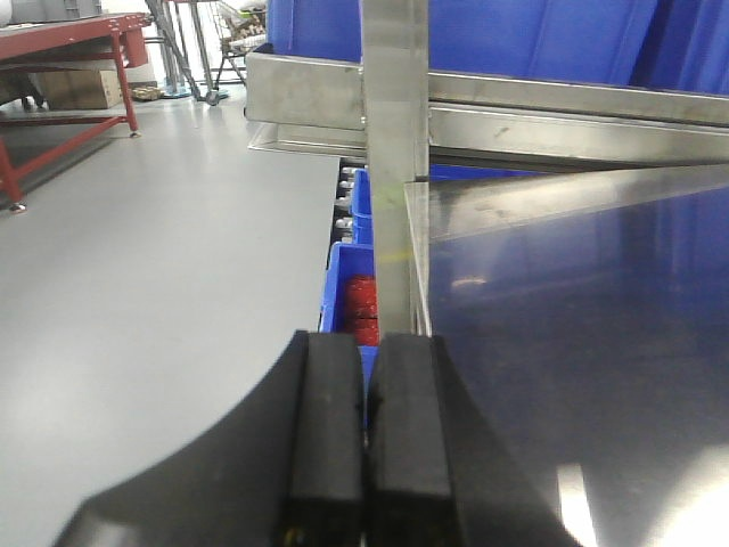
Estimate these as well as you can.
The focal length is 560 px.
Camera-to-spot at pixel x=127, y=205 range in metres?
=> It's 2.428 m away.
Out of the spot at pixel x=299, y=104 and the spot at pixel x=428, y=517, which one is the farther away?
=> The spot at pixel x=299, y=104 is further away.
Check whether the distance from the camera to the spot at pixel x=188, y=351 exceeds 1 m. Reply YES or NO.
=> YES
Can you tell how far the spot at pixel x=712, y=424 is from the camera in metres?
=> The depth is 0.283 m.
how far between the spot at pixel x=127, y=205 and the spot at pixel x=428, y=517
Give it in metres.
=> I get 2.558 m.
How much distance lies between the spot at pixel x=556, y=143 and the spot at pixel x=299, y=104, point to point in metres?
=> Approximately 0.284 m.
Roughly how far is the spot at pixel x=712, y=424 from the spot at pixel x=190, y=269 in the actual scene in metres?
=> I get 1.718 m.
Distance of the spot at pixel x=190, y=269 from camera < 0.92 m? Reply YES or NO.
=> NO
